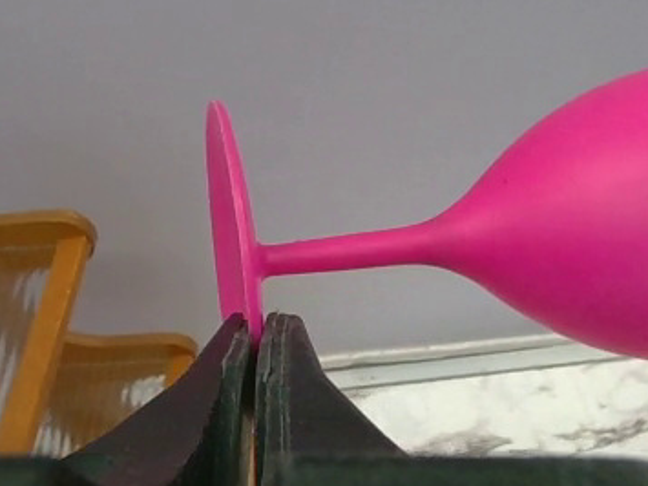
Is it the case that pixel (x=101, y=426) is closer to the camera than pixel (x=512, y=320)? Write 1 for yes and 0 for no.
1
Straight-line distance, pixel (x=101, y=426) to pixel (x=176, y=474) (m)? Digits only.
0.582
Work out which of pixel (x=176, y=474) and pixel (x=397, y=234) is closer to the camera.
pixel (x=176, y=474)
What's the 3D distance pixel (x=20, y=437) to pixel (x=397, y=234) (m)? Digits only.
0.273
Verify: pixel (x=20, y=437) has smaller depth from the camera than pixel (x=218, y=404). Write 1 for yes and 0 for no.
0
